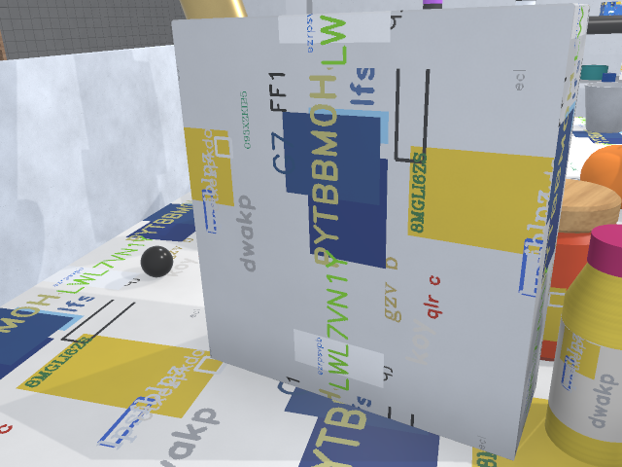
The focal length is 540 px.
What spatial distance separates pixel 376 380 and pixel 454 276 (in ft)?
0.25

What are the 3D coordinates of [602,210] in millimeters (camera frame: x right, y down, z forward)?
(154, -12, 288)

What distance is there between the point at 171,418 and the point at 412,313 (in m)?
0.14

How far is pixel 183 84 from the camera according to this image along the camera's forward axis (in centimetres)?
27.7

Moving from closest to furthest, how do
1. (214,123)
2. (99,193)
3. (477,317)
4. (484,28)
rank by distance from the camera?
(484,28), (477,317), (214,123), (99,193)

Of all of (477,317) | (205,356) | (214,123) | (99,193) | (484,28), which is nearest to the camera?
(484,28)

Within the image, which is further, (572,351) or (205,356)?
(205,356)

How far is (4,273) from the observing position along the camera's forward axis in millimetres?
500

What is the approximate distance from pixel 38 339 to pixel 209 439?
6.55 inches

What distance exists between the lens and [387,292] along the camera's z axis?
25.7 cm

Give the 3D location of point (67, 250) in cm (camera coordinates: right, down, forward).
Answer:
(-25.9, 1.8, 57.8)

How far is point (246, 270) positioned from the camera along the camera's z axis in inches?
11.74

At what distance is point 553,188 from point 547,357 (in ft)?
0.47

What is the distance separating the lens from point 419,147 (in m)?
0.23

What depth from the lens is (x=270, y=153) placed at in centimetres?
26.4

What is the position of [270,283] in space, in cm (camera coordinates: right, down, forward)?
(-2.2, 2.7, 29.2)

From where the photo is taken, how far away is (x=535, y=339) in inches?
9.97

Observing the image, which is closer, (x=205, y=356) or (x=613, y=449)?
(x=613, y=449)

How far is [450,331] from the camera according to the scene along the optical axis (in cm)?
24.7

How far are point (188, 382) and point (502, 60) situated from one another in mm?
238

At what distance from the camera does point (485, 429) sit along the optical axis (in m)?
0.26

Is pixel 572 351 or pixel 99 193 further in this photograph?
pixel 99 193

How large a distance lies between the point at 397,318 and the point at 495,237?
0.06 metres
